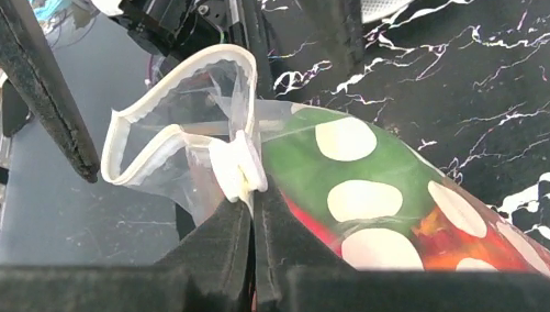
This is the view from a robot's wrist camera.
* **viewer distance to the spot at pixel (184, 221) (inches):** 21
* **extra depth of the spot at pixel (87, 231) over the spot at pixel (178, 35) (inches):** 4
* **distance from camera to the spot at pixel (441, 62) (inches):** 16
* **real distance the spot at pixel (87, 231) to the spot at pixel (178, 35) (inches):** 11
